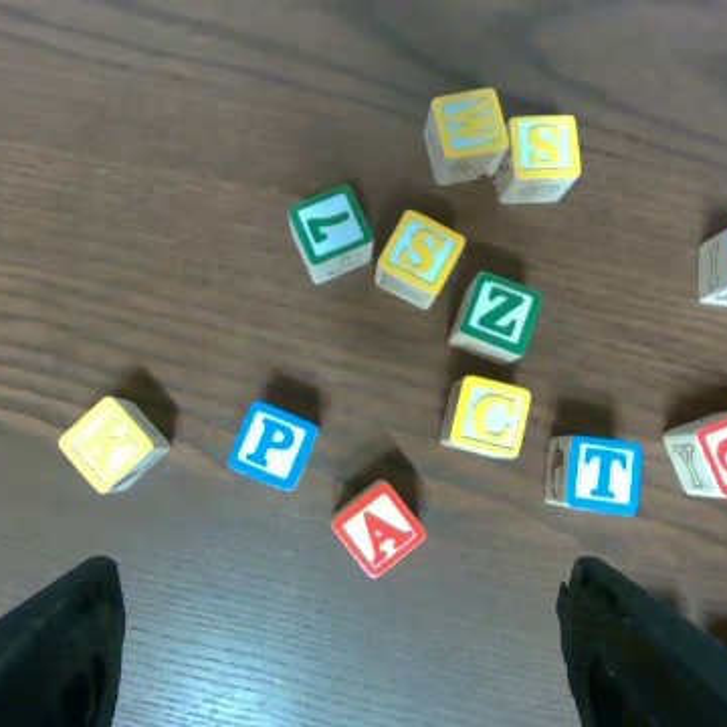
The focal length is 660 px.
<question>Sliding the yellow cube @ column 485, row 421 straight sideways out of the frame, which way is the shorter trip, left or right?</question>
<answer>Right.</answer>
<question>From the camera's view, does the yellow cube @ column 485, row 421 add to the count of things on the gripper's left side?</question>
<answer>No.</answer>
